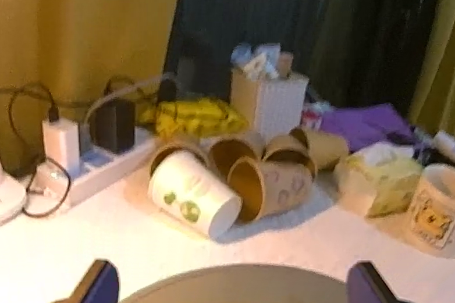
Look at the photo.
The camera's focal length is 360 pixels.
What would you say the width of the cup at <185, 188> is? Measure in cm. 6.1
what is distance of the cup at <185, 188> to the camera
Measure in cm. 36.5
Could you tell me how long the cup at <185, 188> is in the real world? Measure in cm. 10.1
